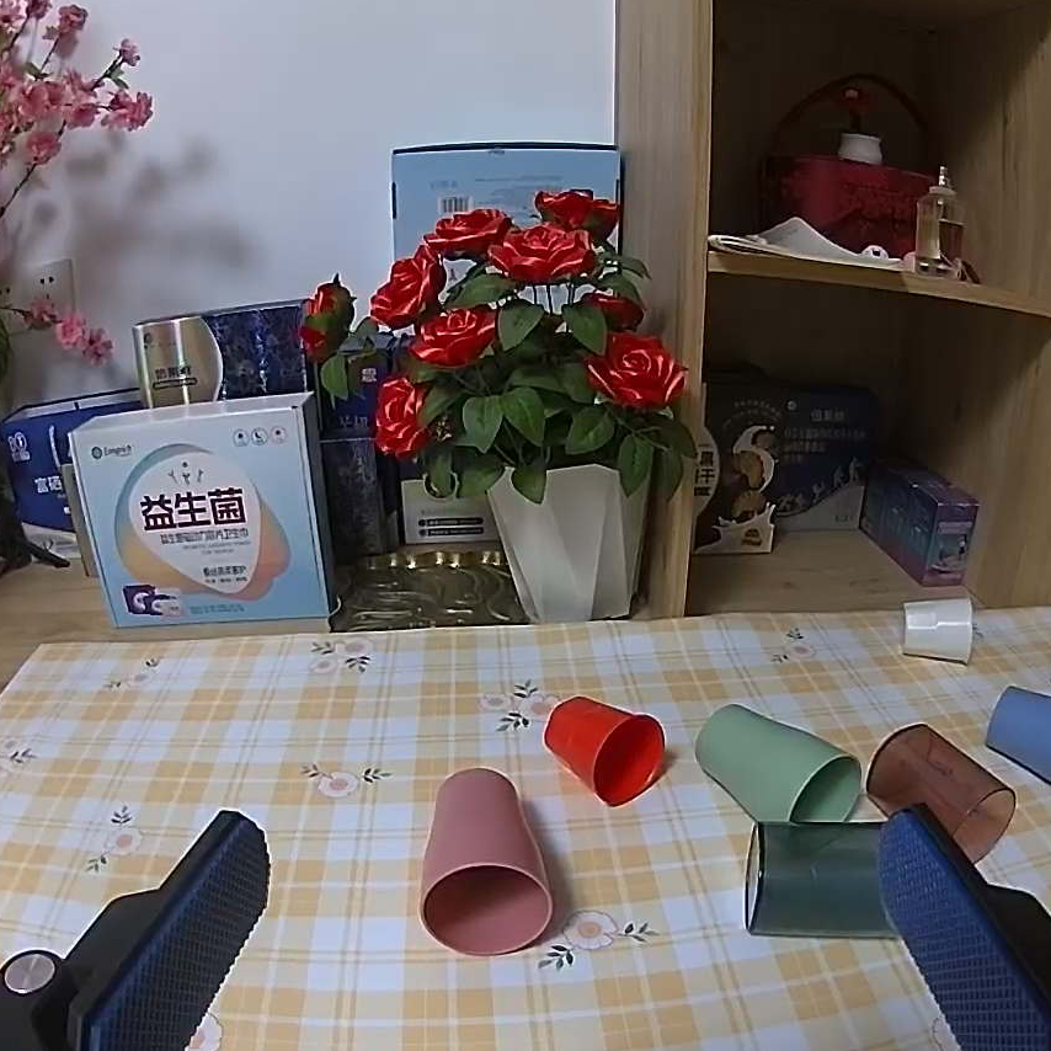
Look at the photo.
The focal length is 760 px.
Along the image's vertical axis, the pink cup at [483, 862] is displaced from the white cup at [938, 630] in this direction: down.
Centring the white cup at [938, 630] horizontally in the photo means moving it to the left.
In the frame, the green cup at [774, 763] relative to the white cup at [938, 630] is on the left.
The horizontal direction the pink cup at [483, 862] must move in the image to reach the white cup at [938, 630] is right.
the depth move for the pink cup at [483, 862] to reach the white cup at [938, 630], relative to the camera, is farther
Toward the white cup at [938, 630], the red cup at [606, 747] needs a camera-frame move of 32.8 cm right, 7.6 cm up and 13.0 cm forward.
